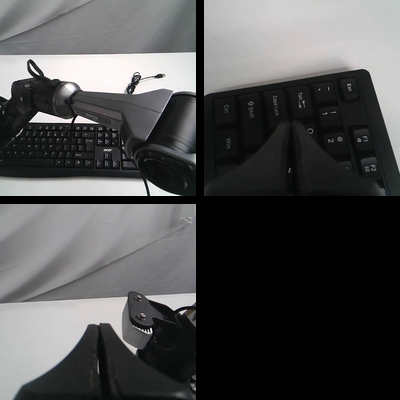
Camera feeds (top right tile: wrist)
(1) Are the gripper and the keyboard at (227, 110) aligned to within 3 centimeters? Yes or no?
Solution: No.
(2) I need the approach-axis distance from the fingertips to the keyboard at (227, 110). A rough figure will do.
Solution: Roughly 4 centimeters.
